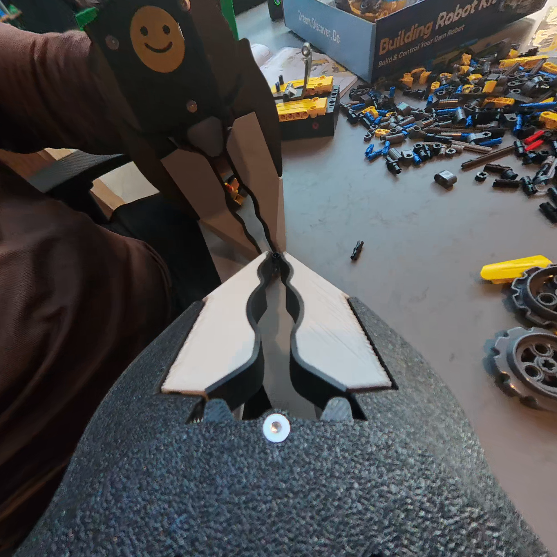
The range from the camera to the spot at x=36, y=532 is 41 millimeters.
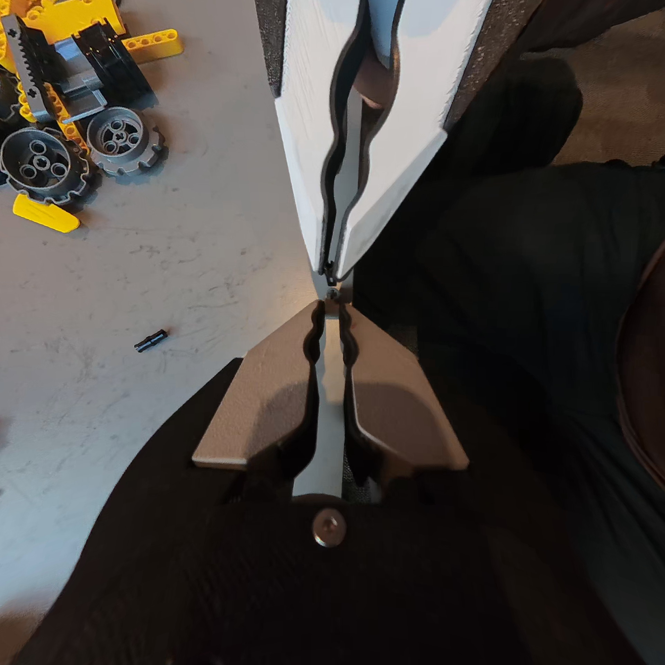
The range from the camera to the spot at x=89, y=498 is 141 millimeters.
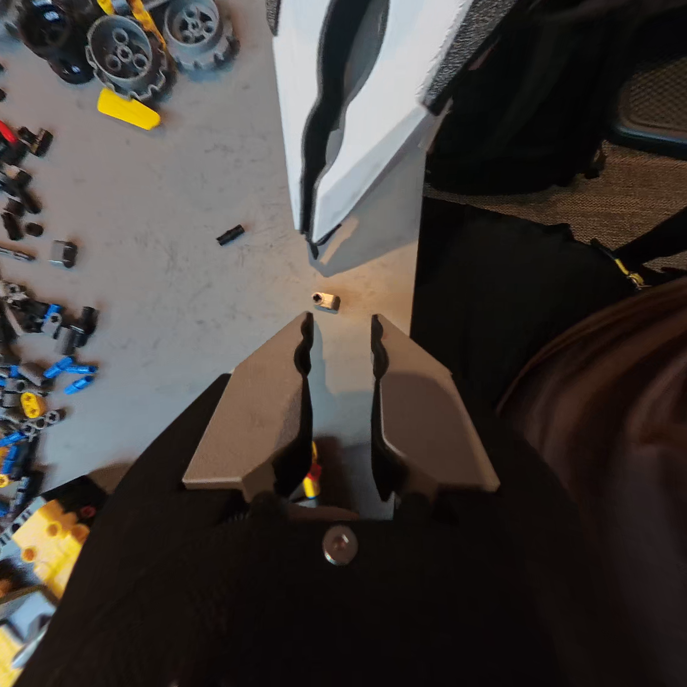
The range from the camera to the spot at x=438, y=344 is 259 millimeters.
